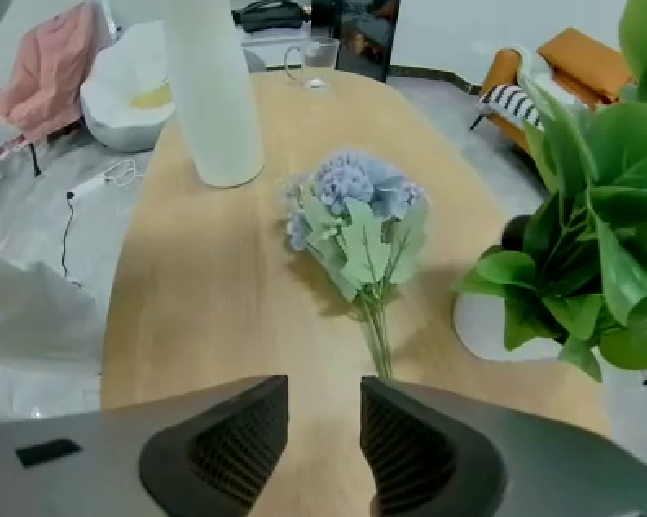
From the look of it, the flowers at <354, 211> are 18 centimeters from the camera.
From the look of it, the surface at <528, 245> is 13 centimeters from the camera.
From the look of it, the surface at <305, 465> is 15 centimeters from the camera.
From the look of it, the surface at <167, 175> is 31 centimeters from the camera.
From the look of it, the surface at <488, 247> is 27 centimeters from the camera.
From the look of it, the surface at <194, 54> is 17 centimeters from the camera.
Of the two, the surface at <276, 170> and the surface at <481, 336>, the one nearest the camera is the surface at <481, 336>.
